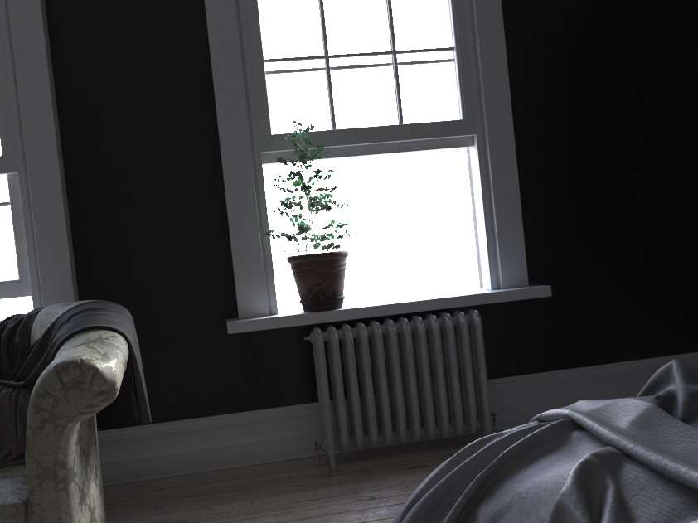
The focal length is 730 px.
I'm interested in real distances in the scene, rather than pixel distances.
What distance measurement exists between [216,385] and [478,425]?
1.62 meters

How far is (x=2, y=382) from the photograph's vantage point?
3.36m

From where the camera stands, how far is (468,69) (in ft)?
15.4

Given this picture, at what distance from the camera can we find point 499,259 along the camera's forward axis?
4.68 meters

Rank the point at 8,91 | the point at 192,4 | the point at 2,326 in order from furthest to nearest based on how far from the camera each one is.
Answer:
the point at 192,4
the point at 8,91
the point at 2,326

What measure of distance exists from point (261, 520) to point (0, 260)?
2.19 metres

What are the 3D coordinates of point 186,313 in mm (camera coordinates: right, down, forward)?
(-998, 320, 4465)

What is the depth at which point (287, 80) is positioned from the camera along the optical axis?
451 centimetres

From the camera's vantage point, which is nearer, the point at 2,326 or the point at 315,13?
the point at 2,326

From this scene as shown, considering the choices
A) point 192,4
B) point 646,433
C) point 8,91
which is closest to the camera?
point 646,433

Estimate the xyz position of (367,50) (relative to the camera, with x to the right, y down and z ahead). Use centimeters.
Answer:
(11, -130, 460)

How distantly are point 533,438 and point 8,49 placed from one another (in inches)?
146

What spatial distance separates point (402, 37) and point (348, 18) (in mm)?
357

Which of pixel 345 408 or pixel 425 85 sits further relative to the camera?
pixel 425 85

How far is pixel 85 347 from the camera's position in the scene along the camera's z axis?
2.90m

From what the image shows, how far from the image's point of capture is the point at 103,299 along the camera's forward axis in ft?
14.4

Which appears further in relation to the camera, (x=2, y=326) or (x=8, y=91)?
(x=8, y=91)

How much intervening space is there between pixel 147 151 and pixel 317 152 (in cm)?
103

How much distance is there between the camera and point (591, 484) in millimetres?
1617

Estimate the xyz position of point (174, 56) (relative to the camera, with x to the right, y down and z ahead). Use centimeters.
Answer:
(-106, -125, 447)

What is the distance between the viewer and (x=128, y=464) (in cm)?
436

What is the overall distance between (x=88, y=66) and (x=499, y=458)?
11.6ft

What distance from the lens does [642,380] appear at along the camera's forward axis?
16.3 feet
